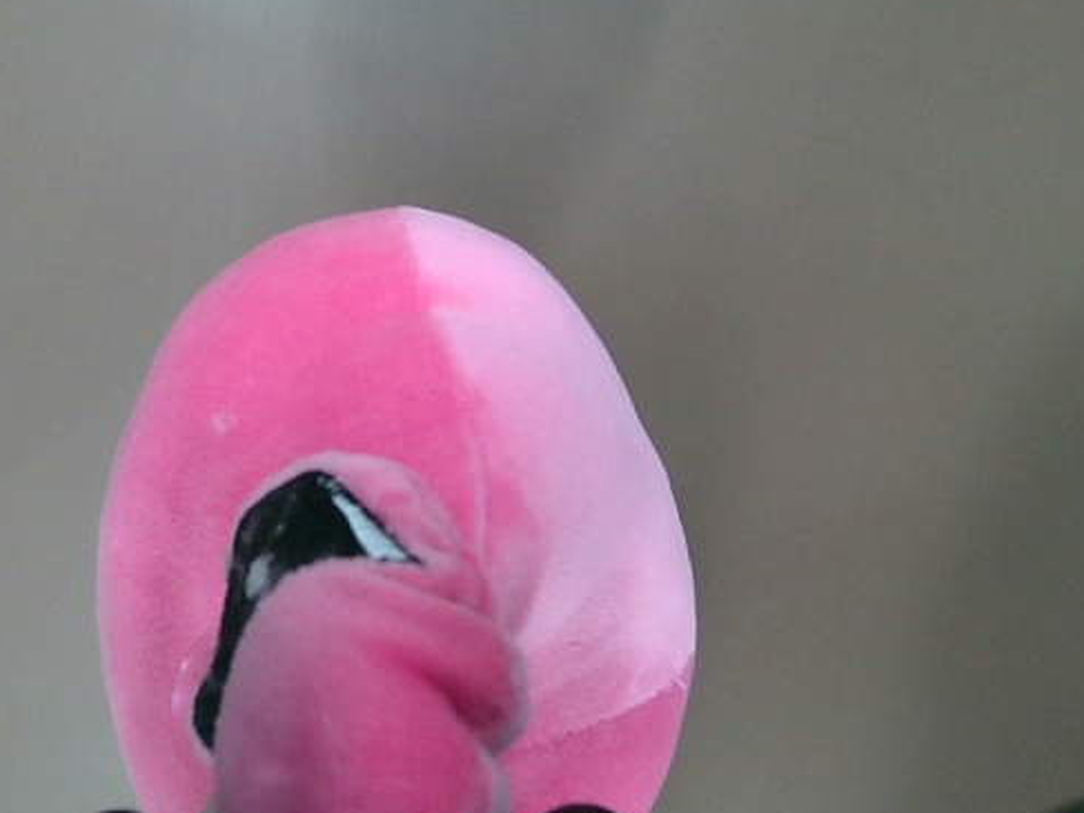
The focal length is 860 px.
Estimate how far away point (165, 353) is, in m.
0.208
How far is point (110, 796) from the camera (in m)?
0.553
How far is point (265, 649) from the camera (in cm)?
12.1
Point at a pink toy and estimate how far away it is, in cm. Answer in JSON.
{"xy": [437, 651], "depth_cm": 12.3}
